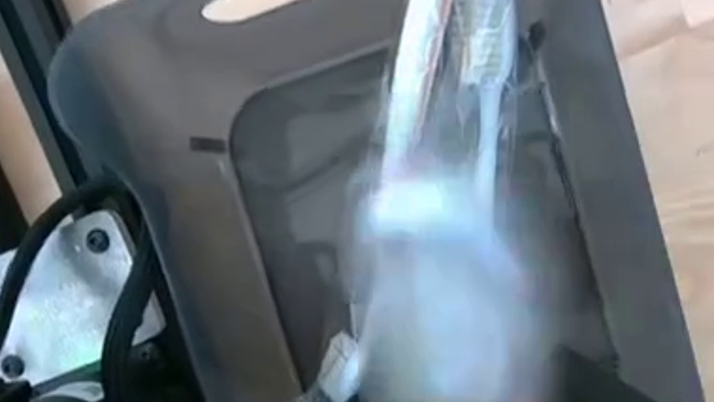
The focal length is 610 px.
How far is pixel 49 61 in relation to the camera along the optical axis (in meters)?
0.24

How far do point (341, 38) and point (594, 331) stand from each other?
0.14m

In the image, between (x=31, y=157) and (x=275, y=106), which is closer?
(x=275, y=106)

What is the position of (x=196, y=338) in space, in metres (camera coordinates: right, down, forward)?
(-0.058, 0.051, 0.228)

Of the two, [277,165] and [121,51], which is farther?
[277,165]

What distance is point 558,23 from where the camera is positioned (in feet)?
0.68

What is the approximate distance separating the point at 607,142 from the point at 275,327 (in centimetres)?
14.2

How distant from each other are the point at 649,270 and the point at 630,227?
0.056ft

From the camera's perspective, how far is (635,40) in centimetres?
20.5

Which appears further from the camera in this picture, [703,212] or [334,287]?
[334,287]

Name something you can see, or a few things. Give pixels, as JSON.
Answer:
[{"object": "clear-wrapped toothbrush", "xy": [456, 136]}, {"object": "grey bin", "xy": [155, 82]}]

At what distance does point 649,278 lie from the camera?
20.6 cm

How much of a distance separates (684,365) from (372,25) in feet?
0.55

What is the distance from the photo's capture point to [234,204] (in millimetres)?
240

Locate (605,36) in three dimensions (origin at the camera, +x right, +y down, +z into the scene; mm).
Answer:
(85, -56, 206)

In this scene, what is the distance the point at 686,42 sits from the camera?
20.1 centimetres

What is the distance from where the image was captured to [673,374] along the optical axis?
0.20m

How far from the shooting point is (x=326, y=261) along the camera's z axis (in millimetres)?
237
